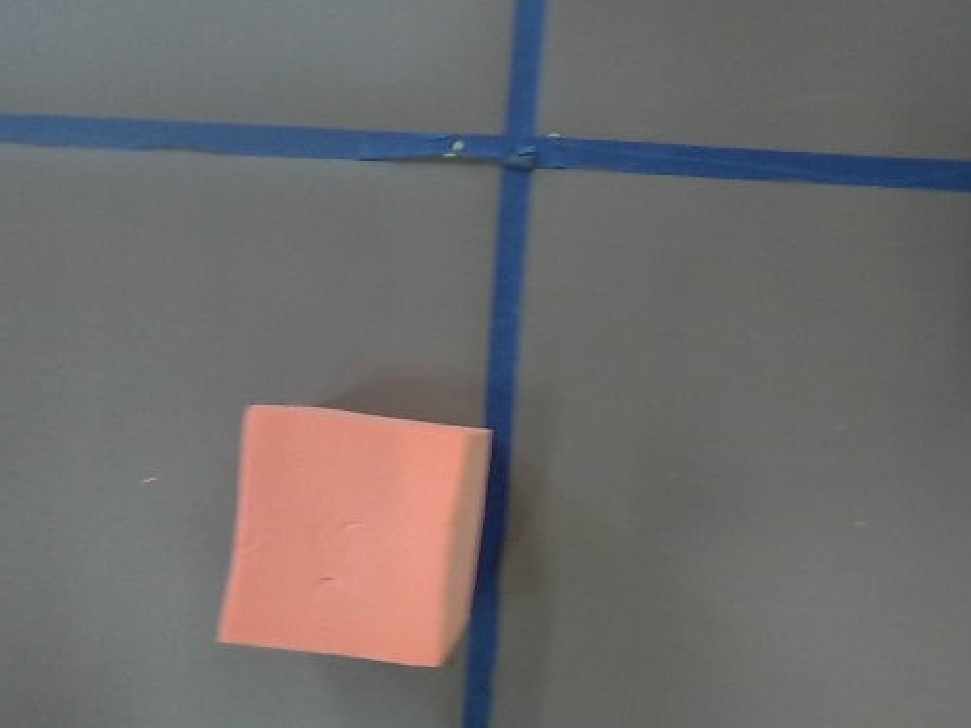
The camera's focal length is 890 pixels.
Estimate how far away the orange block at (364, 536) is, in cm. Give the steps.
Physical span ≈ 6.6 cm
Opposite edges: (236, 520), (477, 550)
Span in the image = √((477 − 236)² + (550 − 520)²) = 243 px
Distance = focal length × physical span / span in the image = 890 × 6.6 / 243 = 24.2 cm
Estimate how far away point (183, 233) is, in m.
0.29
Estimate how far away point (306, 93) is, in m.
0.29
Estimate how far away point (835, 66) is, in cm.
28.8
